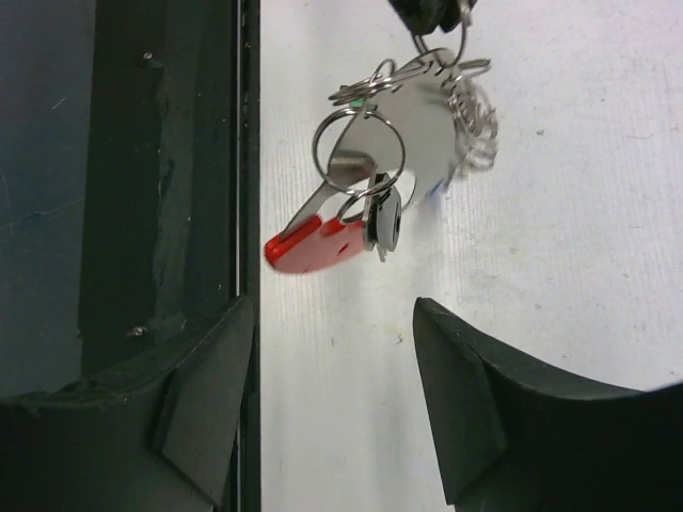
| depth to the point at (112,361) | 0.34 m |
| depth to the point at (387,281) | 0.32 m |
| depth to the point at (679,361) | 0.28 m |
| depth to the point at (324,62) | 0.35 m |
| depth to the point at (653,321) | 0.29 m |
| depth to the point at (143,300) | 0.34 m |
